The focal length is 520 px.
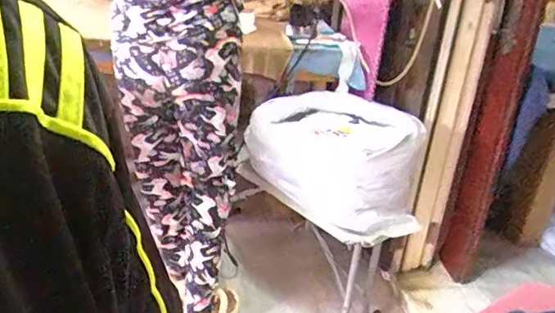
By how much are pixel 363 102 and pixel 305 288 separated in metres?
0.717

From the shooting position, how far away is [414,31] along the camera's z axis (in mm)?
1519

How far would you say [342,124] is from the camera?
1680mm

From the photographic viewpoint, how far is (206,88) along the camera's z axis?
1338 mm

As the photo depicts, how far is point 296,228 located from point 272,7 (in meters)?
0.926

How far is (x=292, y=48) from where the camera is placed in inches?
69.51

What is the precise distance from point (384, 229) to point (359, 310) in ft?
1.350

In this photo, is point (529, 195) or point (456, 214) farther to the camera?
point (456, 214)

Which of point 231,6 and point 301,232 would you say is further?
point 301,232

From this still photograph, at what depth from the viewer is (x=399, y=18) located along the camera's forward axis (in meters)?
1.591

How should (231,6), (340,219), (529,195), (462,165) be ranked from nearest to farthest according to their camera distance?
(231,6) → (340,219) → (529,195) → (462,165)

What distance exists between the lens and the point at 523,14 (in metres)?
1.385

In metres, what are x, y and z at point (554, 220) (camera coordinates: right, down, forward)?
(1.125, 0.261, 2.095)

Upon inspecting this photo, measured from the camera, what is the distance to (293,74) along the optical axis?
1736mm

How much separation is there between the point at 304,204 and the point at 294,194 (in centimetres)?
4.5

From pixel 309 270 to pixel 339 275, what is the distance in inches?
9.20

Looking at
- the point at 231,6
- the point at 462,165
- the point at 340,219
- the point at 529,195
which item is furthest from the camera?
the point at 462,165

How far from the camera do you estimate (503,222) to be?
5.890 feet

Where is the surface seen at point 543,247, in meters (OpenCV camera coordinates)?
(1.096, 0.372, 2.124)

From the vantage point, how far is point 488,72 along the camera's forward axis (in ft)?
5.451

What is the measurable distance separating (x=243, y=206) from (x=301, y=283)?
1.262 feet

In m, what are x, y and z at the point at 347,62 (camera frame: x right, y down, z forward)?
(0.241, -0.323, 1.781)

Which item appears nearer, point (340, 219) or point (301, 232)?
point (340, 219)
